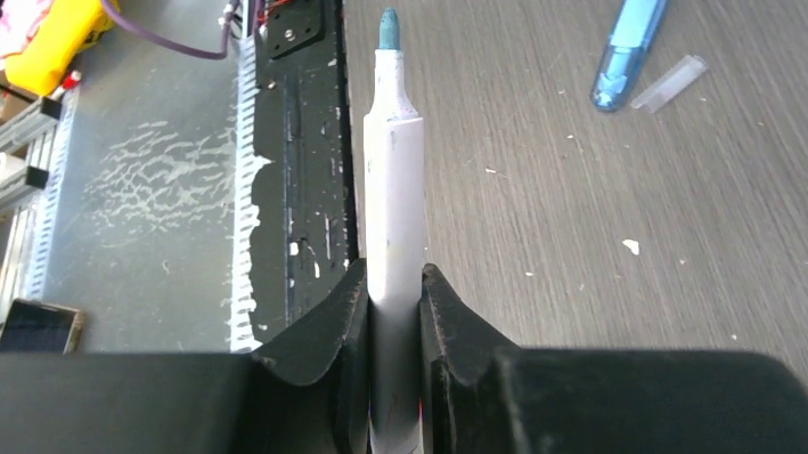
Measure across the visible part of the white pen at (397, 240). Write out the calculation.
Actual size ≈ 1.3 cm
Edge pixels: (366, 241), (424, 240)
Size in the image = √((424 - 366)² + (241 - 240)²) = 58 px
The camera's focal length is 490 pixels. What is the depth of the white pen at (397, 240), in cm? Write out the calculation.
Distance from the camera = focal length × actual size / size in the image = 490 × 1.3 / 58 = 11.0 cm
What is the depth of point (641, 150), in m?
0.300
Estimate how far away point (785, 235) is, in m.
0.251
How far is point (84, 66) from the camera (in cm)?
73.5
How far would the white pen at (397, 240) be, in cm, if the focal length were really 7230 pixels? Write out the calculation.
Distance from the camera = focal length × actual size / size in the image = 7230 × 1.3 / 58 = 162.1 cm
